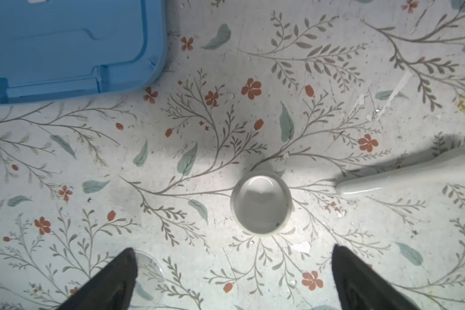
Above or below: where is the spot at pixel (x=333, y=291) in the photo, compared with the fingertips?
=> Below
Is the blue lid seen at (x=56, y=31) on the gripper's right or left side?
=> Left
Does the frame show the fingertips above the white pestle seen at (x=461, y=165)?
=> No
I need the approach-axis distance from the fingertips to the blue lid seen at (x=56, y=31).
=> 15.0 cm
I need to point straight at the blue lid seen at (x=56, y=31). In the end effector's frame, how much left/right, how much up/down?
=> Left by 16.2 cm / up by 9.2 cm
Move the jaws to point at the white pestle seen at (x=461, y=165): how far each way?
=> Right by 15.9 cm / up by 1.3 cm
